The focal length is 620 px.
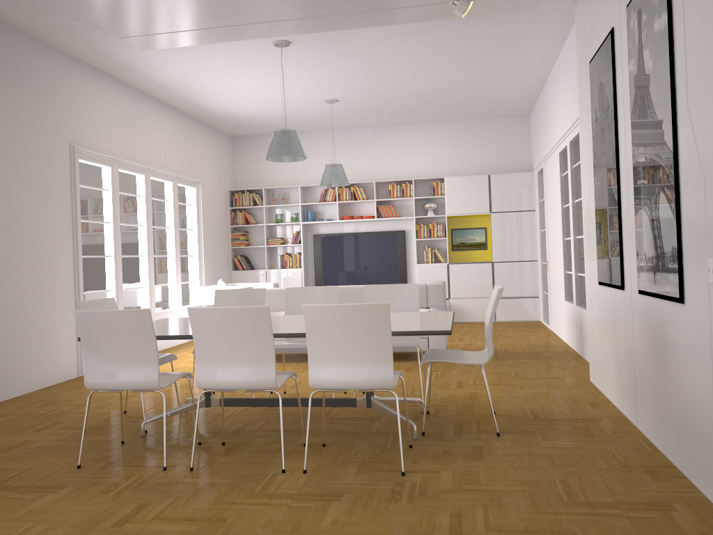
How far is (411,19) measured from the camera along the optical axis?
18.5 ft

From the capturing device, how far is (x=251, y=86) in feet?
26.9

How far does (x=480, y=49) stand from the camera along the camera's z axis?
23.2ft

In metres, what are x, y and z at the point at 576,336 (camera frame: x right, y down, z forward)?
(2.49, 0.93, 7.01)

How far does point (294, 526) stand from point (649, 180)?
2.61m

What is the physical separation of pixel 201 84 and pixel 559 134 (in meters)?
4.60

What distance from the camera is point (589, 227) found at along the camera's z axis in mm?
5233

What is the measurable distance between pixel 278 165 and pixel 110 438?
304 inches

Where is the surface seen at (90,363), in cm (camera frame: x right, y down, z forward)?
(-156, 64, 362)

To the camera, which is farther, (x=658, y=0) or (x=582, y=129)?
(x=582, y=129)

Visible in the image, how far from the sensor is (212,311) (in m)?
3.38

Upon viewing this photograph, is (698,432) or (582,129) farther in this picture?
(582,129)

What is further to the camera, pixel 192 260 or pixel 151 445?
pixel 192 260

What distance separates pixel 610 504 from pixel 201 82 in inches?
272

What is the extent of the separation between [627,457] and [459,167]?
25.7 ft

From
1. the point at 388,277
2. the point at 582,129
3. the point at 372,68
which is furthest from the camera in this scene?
the point at 388,277

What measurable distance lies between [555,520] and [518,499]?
266 mm

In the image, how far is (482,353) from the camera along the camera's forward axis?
4.31 metres

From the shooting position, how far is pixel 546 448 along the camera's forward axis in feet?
11.9

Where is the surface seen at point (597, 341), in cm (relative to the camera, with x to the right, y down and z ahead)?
(199, 72, 511)

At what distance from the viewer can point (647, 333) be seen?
3671mm

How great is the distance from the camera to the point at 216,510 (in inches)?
115

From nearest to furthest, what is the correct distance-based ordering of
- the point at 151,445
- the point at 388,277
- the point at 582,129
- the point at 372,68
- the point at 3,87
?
the point at 151,445, the point at 582,129, the point at 3,87, the point at 372,68, the point at 388,277
